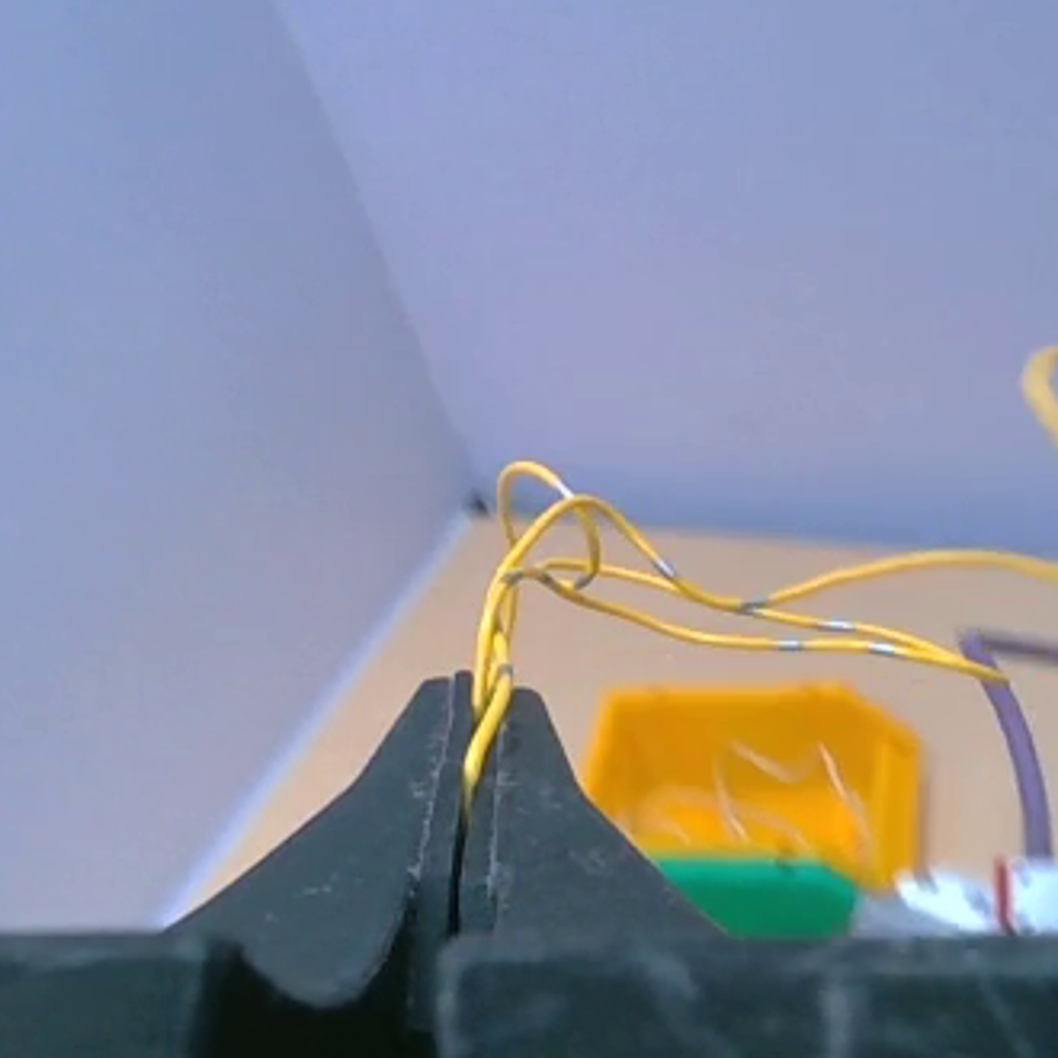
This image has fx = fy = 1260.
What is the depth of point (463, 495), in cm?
107.5
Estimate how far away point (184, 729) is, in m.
0.825
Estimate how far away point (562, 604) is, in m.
0.948
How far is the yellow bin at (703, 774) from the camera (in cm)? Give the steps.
Actual size: about 18.1 cm
Opposite edges: (595, 745), (918, 796)
Size in the image = sqrt((918 - 595)^2 + (796 - 745)^2) = 327 px
Depth = focal length * actual size / size in the image = 1260 * 18.1 / 327 = 69.7 cm
